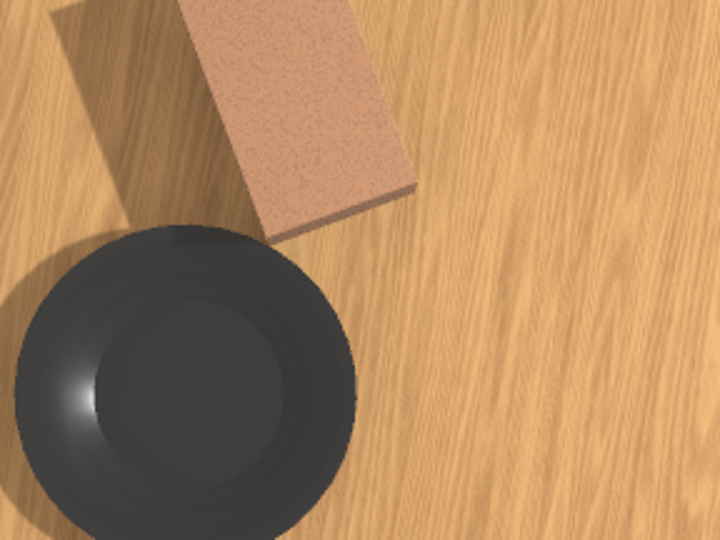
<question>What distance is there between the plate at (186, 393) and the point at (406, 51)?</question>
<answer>The distance of the plate at (186, 393) from the point at (406, 51) is about 19.7 centimetres.</answer>
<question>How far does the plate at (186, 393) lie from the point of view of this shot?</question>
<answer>The plate at (186, 393) lies at roughly 88.0 centimetres from the camera.</answer>
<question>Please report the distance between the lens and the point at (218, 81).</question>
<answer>In camera coordinates, the point at (218, 81) has a depth of 84.1 centimetres.</answer>
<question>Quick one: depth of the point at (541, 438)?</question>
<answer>The image puts the point at (541, 438) at a depth of 88.3 centimetres.</answer>
